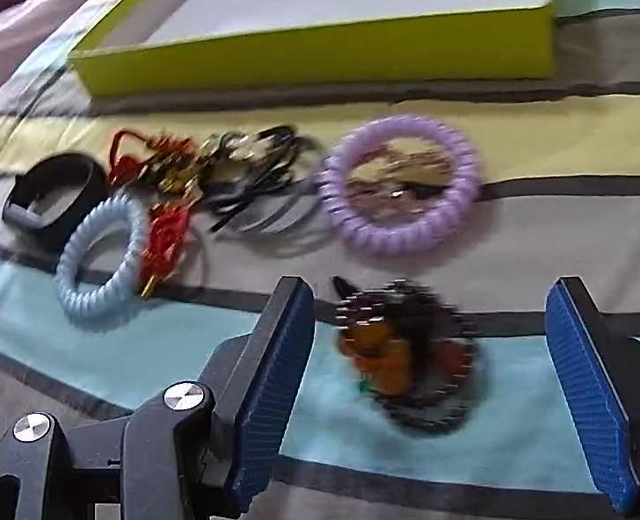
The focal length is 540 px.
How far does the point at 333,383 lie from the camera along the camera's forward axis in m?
0.154

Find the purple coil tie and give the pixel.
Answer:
(400, 185)

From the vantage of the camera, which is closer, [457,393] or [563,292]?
[563,292]

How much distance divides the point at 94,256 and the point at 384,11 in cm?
19.1

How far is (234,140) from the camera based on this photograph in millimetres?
214

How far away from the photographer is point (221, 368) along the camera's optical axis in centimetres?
9.5

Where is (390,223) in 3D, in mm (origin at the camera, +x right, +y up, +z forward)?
(23, 12, 174)

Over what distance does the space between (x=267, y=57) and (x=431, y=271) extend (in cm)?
13.4

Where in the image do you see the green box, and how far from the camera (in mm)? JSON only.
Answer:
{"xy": [343, 54], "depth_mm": 220}

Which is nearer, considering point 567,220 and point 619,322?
point 619,322

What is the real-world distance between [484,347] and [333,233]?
0.068 m

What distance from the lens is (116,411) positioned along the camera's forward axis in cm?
17.4

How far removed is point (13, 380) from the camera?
7.77 inches

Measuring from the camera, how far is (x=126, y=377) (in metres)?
0.181

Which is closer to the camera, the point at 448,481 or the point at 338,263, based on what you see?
the point at 448,481

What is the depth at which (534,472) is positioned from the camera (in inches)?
4.73

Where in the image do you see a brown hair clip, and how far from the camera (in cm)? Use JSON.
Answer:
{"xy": [409, 357], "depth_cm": 13.5}

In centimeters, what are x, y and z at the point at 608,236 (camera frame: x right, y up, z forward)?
(8.7, 0.5, 14.8)

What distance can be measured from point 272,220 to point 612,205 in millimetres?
120

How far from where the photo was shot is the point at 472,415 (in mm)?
135
